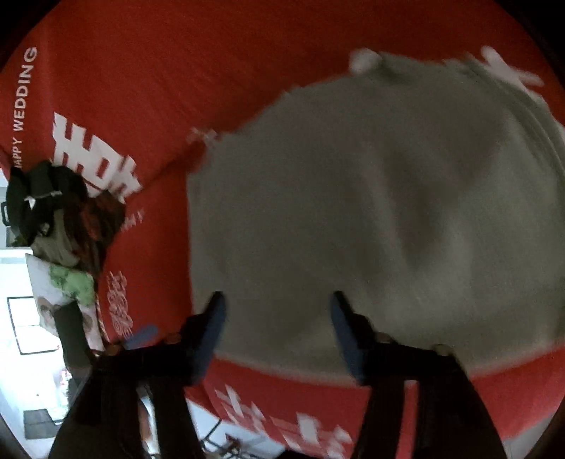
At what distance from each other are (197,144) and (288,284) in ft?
0.770

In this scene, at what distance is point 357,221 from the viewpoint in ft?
0.546

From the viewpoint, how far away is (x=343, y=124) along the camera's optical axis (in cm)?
18.3

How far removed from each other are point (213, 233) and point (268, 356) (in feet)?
0.489

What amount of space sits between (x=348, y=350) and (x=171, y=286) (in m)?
0.320

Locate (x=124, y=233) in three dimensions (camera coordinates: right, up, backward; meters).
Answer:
(-0.369, 0.015, -0.436)

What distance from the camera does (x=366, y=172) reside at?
0.549 feet

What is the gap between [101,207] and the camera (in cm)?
41.8

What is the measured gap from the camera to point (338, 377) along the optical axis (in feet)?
0.504

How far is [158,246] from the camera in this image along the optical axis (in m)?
0.352

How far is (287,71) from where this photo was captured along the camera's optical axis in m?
0.175

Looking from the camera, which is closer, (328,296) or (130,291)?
(328,296)

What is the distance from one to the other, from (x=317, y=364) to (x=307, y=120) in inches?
9.16

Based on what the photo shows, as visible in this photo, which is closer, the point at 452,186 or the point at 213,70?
the point at 452,186

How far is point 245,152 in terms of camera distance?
0.242m

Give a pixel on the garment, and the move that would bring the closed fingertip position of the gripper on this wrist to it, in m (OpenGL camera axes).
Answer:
(371, 212), offset (0.073, 0.058, -0.032)

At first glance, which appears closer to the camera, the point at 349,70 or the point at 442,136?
the point at 442,136

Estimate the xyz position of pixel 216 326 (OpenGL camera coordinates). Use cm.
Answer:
(-3.0, -4.3, -9.9)

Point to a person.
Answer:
[64,254]
